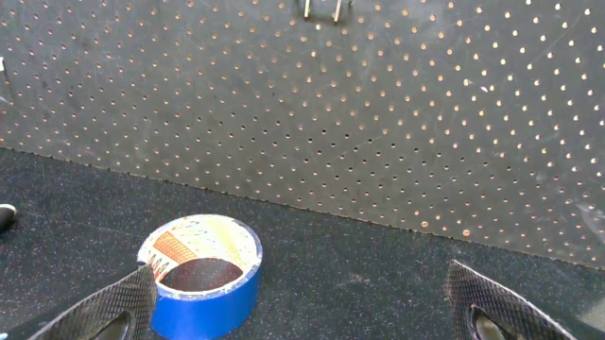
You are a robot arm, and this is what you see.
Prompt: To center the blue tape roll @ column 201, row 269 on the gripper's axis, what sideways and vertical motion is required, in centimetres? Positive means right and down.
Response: [-9.4, 14.0]

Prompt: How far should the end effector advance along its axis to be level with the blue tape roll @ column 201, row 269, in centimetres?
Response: 13.3

